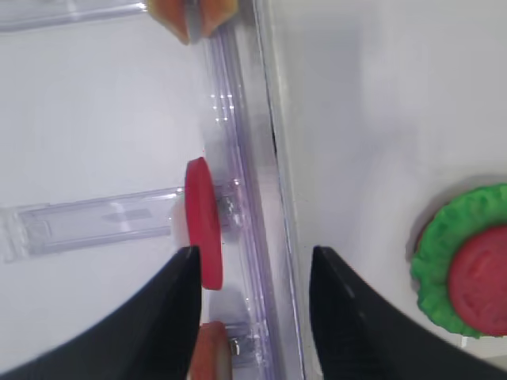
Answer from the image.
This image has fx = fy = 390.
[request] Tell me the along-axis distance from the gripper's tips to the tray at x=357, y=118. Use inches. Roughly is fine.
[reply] 6
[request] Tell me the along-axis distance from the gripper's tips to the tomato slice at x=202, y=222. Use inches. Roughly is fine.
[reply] 3
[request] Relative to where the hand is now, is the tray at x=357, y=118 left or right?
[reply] right
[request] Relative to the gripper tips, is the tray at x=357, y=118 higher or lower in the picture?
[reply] higher
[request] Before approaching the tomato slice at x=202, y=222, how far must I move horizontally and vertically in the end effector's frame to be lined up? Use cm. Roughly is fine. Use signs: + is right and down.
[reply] (-3, 3)
